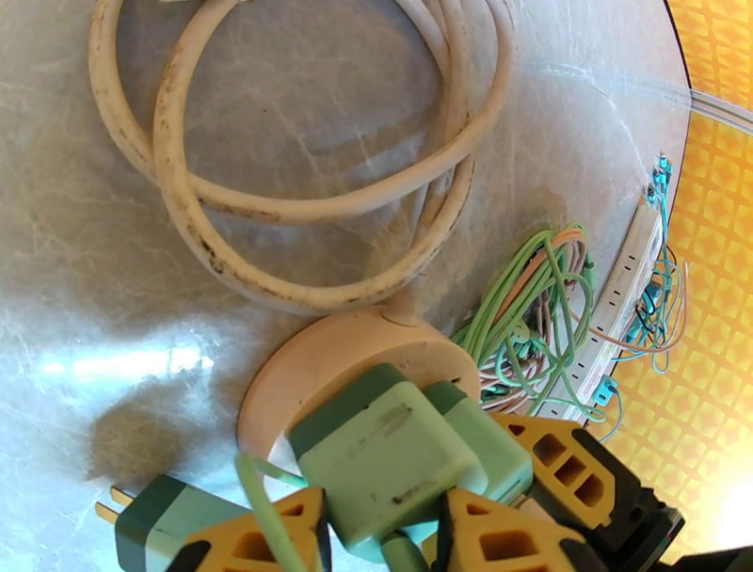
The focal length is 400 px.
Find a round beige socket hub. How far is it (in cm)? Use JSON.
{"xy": [312, 367], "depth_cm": 12.0}
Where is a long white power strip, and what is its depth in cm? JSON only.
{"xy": [621, 302], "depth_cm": 34.7}
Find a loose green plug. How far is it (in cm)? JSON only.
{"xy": [155, 517], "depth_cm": 9.2}
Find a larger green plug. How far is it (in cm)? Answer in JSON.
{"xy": [381, 461], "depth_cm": 9.5}
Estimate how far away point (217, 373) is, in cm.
12.1
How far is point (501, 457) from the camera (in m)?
0.107
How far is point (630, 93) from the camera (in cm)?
24.2
